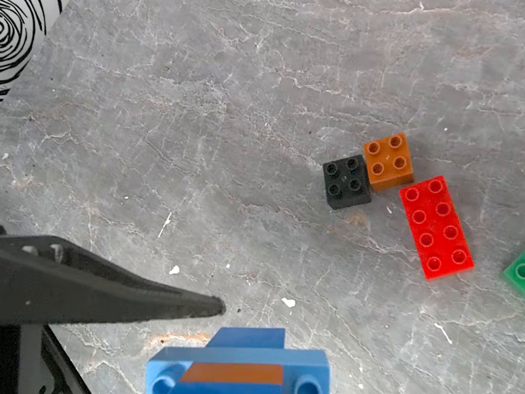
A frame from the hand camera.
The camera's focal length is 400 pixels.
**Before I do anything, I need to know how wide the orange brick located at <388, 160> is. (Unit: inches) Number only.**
1.3

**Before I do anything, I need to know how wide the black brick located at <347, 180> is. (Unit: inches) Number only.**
1.3

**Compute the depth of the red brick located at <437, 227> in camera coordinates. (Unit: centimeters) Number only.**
27.7

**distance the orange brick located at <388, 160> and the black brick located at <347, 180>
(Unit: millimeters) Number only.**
33

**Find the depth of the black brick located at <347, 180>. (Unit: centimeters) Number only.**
30.9

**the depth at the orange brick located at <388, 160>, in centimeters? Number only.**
30.1

